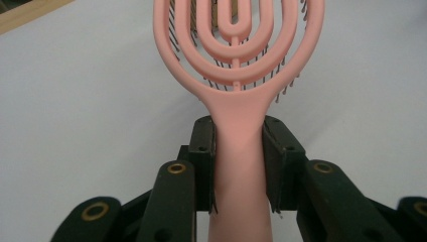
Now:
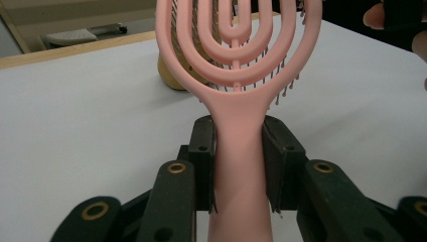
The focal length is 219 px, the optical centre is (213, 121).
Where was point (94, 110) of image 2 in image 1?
[118, 72]
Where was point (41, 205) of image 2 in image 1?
[114, 182]
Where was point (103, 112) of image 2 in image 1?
[129, 73]
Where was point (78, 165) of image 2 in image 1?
[130, 137]
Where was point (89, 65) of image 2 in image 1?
[85, 16]
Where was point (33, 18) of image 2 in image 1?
out of view
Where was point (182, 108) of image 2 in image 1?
hidden
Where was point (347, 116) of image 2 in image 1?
[400, 29]
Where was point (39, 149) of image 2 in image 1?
[82, 127]
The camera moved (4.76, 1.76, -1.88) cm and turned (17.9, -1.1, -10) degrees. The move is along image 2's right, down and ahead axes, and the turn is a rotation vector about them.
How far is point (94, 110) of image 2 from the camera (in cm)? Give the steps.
Same point in image 1: (118, 72)
Lens distortion: small
With the camera's turn undone = (118, 72) rotated by (-17.9, 1.1, 10) degrees = (129, 126)
Parallax in x = 129 - 94 = 35 px
Pixels from centre = 129 - 213 = -84 px
Depth = (focal length × move right - pixels from centre × move ahead) / parallax = (219 × 4.76 - (-84) × (-1.88)) / 35 = (1042.44 - 157.92) / 35 = 884.52 / 35 = 25.3 cm
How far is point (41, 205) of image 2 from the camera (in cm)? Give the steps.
Same point in image 1: (114, 182)
Lens distortion: small
With the camera's turn undone = (114, 182) rotated by (-17.9, 1.1, 10) degrees = (89, 243)
Parallax in x = 89 - 41 = 48 px
Pixels from centre = 89 - 213 = -124 px
Depth = (focal length × move right - pixels from centre × move ahead) / parallax = (219 × 4.76 - (-124) × (-1.88)) / 48 = (1042.44 - 233.12) / 48 = 809.32 / 48 = 16.9 cm
